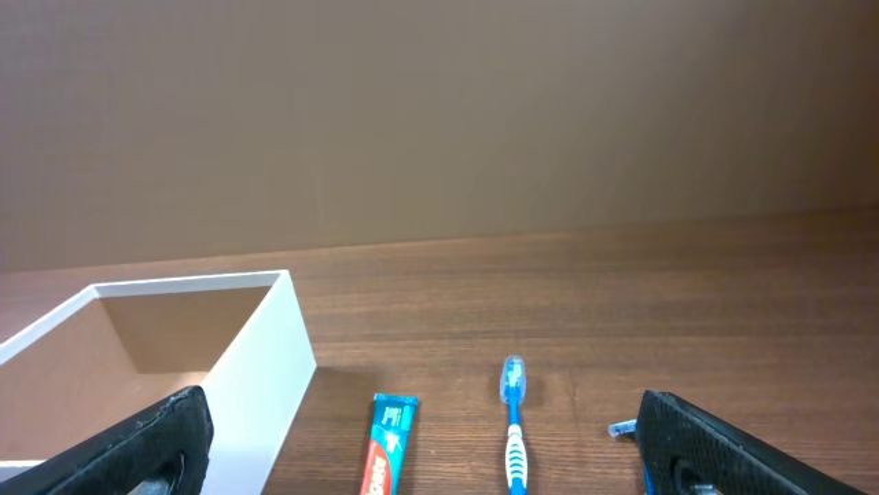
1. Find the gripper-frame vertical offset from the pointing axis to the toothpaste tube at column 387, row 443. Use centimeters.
The TCP, moving up or down in the tool frame to center on the toothpaste tube at column 387, row 443, needs to go 17.4 cm down.
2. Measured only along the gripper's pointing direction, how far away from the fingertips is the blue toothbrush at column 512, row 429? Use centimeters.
Still 15.5 cm.
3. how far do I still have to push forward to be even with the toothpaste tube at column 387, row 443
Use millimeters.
About 145 mm along the axis.
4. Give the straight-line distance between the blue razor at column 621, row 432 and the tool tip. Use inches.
Distance is 10.3 in.
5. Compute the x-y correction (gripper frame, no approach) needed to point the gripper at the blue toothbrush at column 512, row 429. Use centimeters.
It's 5.2 cm to the right and 17.1 cm down in the gripper's frame.
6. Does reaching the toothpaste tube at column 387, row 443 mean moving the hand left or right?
Left, that's it.
